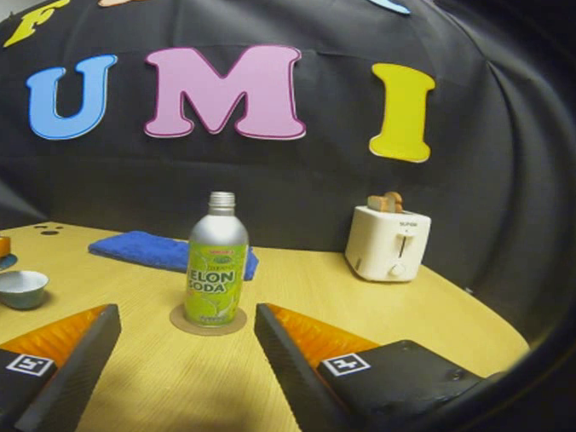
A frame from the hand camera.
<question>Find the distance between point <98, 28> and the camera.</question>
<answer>16.8 in</answer>
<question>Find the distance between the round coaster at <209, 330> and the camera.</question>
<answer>11.1 in</answer>
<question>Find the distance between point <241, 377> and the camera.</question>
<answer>8.2 in</answer>
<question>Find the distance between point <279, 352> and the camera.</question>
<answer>4.3 in</answer>
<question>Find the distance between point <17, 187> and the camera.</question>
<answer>18.3 in</answer>
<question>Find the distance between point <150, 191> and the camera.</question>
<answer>23.1 in</answer>
